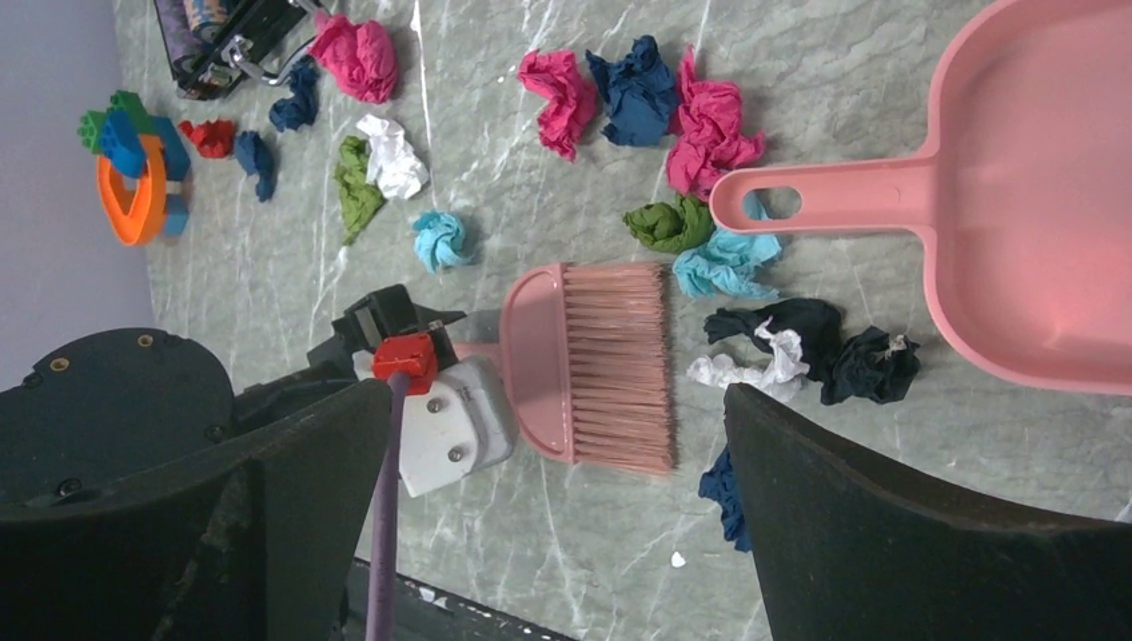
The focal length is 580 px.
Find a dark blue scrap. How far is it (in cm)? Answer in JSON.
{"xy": [634, 80], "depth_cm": 29.1}
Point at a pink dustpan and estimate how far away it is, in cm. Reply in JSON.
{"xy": [1008, 192], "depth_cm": 22.4}
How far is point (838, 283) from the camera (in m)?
0.265
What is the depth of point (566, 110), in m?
0.309
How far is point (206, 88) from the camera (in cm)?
51.2
